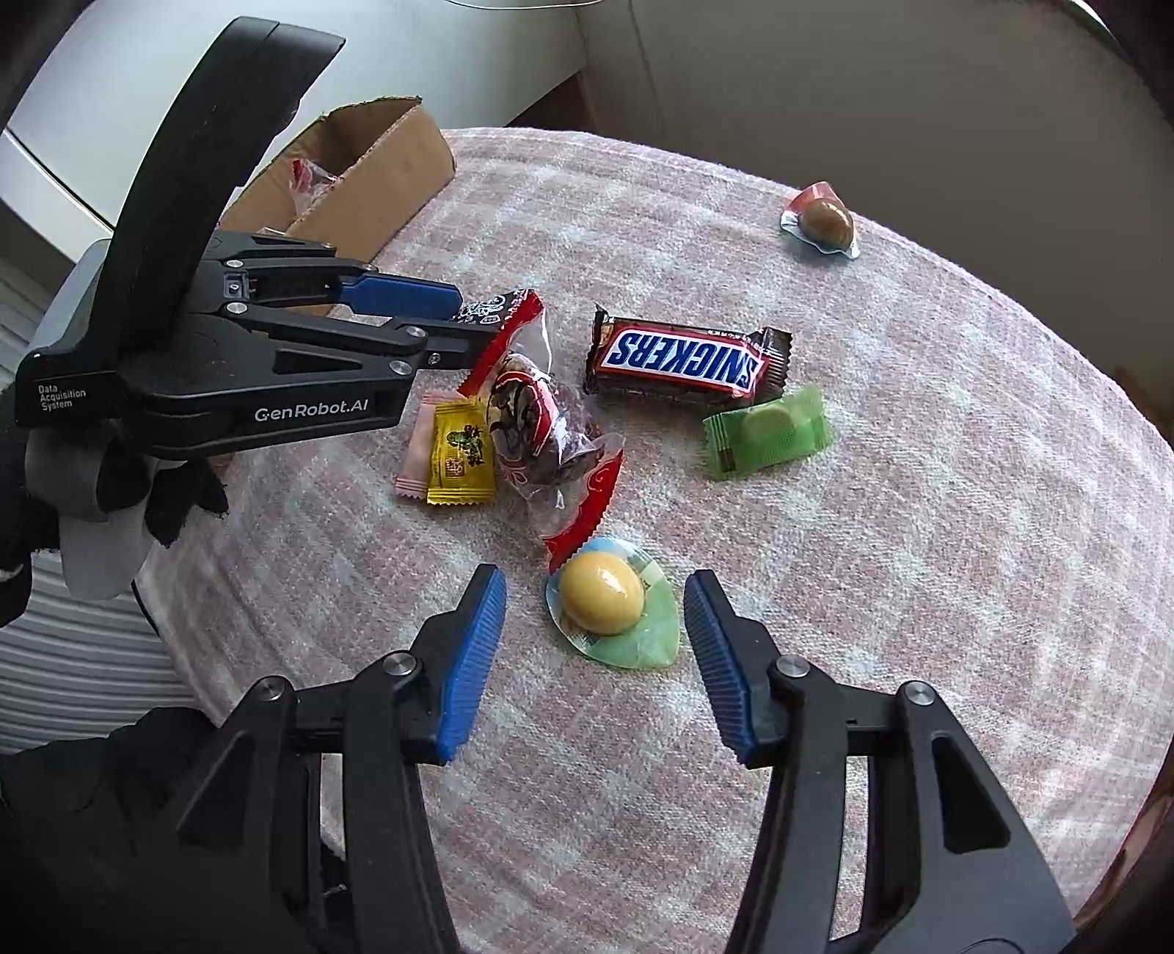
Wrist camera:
<question>Could you tell me the width of the yellow ball snack near (601, 591)?
a. 1.2 centimeters
b. 2.5 centimeters
c. 0.5 centimeters</question>
<answer>b</answer>
<question>Estimate how far from the lens the yellow packet near (462, 448) is.
a. 8.5 centimeters
b. 34.3 centimeters
c. 69.1 centimeters
d. 17.1 centimeters</question>
<answer>d</answer>
<question>How far back from the lens is the brown ball snack near (825, 220)?
a. 25.2 centimeters
b. 38.8 centimeters
c. 16.3 centimeters</question>
<answer>c</answer>
<question>Checking: how far is the yellow ball snack near (601, 591) from my camera right now?
a. 7.2 centimeters
b. 3.8 centimeters
c. 13.7 centimeters
d. 26.0 centimeters</question>
<answer>c</answer>
<question>Depth estimate for the green packet near (784, 428), please.
a. 6.1 centimeters
b. 22.3 centimeters
c. 9.4 centimeters
d. 14.5 centimeters</question>
<answer>d</answer>
